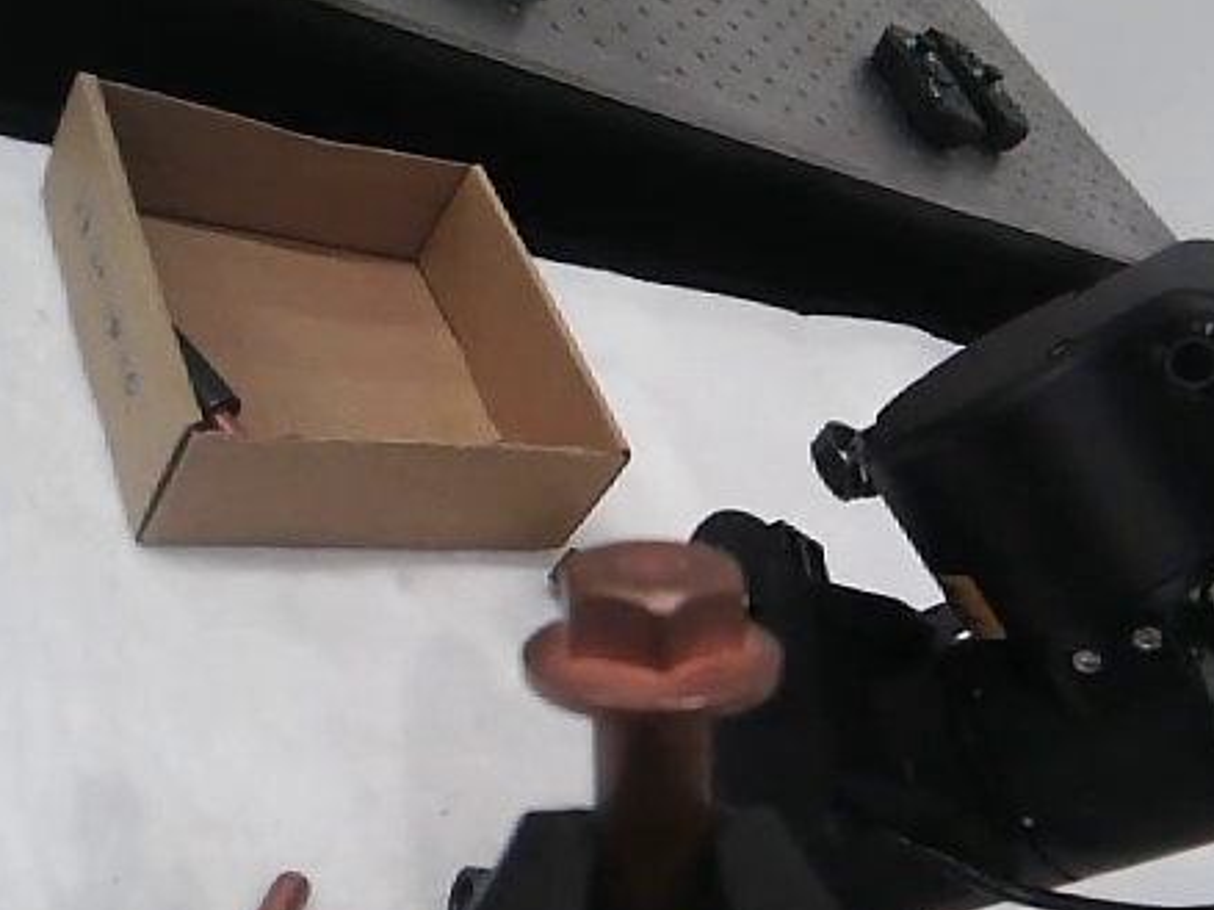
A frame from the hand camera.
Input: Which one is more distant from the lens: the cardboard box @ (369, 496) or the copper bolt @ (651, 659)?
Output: the cardboard box
